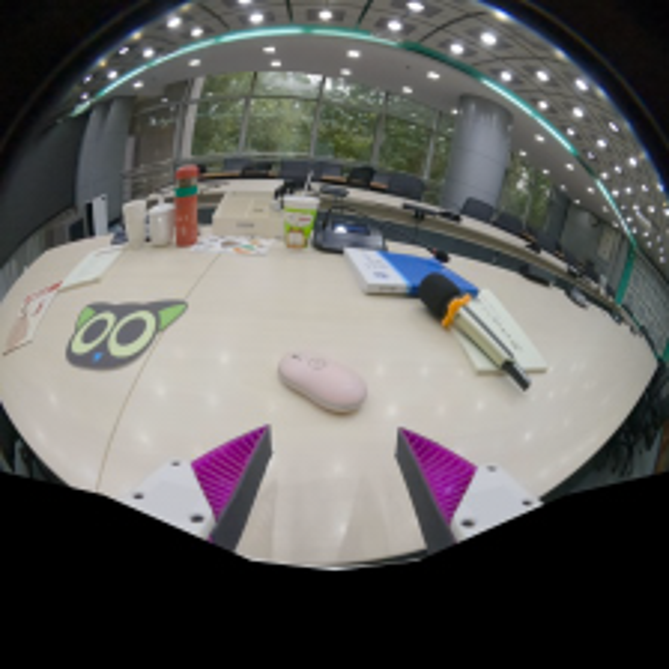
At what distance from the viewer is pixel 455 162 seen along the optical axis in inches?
123.69

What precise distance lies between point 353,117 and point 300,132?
1100 mm

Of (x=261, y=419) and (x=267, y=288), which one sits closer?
(x=261, y=419)

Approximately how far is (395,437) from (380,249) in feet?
1.814

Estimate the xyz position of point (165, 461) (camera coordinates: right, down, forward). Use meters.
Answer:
(-0.159, 0.120, 0.184)

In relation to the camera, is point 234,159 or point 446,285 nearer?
point 446,285

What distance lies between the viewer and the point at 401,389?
31.4cm

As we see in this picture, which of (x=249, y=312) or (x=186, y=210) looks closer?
(x=249, y=312)

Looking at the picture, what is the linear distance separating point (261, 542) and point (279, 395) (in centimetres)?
16.2

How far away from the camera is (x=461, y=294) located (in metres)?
0.430

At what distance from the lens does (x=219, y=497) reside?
8.3cm

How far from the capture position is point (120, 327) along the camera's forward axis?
0.308 meters

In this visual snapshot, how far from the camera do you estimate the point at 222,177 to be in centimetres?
277.4

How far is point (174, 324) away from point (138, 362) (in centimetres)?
9.2

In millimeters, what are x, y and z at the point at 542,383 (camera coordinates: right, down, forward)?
(385, 93, 363)

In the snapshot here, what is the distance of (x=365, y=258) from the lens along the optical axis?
1.933 ft

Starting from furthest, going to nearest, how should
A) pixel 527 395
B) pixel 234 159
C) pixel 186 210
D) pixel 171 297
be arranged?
pixel 234 159
pixel 186 210
pixel 171 297
pixel 527 395

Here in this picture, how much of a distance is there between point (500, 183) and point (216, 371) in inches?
180.44

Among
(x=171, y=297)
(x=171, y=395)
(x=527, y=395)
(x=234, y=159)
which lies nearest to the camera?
(x=171, y=395)

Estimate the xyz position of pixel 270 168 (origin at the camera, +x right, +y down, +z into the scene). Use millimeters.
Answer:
(-729, -1859, 2456)

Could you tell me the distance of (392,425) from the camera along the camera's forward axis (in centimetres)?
26.9

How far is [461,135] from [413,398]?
4478mm

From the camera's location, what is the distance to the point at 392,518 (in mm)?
184
